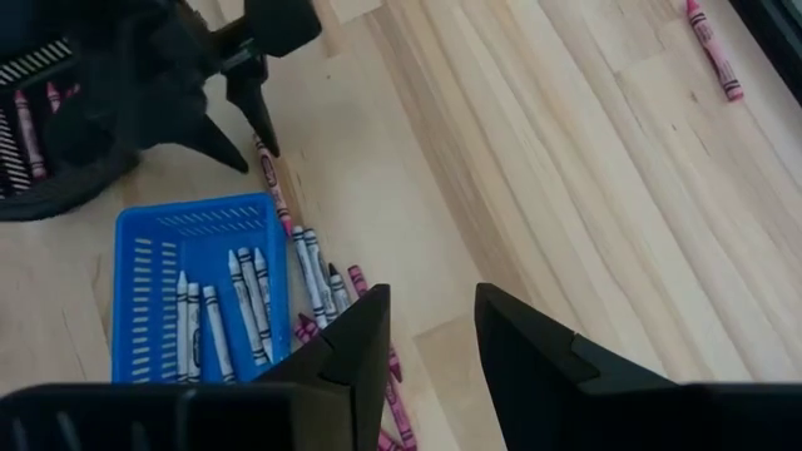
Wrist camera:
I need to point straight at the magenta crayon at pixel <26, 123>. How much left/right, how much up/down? Left 13.4 inches, up 0.7 inches
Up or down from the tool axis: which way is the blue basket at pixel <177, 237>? Down
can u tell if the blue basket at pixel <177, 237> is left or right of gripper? Left
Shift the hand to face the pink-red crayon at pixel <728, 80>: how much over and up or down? Right 9.7 inches, up 2.1 inches
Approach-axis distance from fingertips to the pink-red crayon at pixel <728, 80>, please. Around 9.3 inches
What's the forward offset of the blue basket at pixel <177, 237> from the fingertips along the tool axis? Around 7.8 inches
